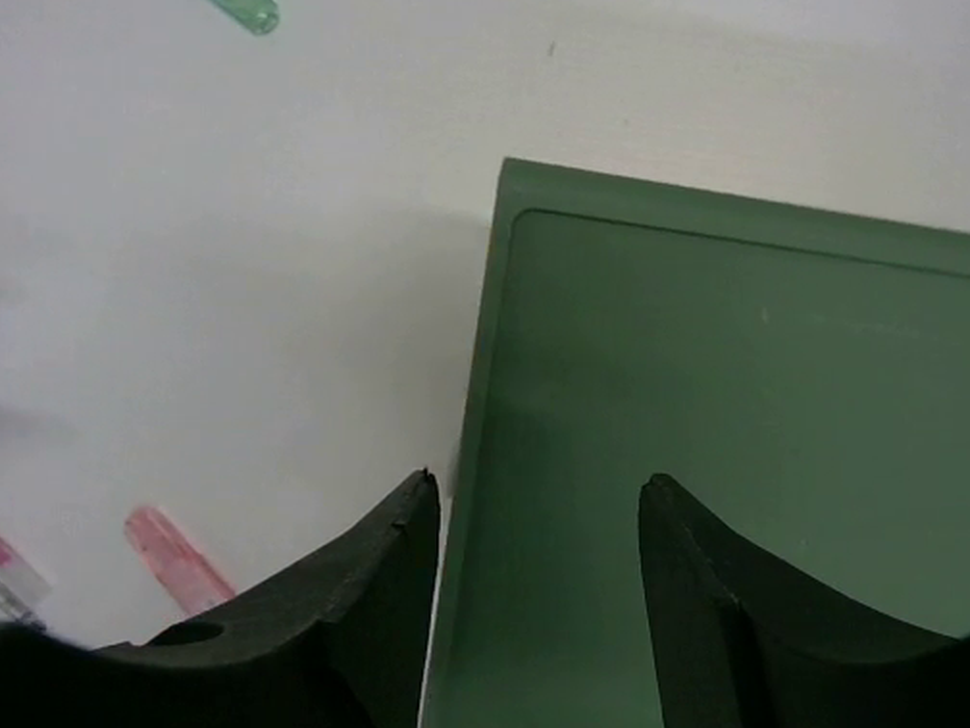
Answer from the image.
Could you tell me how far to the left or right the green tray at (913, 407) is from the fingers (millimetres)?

right by 105 millimeters

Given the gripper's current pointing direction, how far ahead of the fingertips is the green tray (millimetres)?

50 millimeters

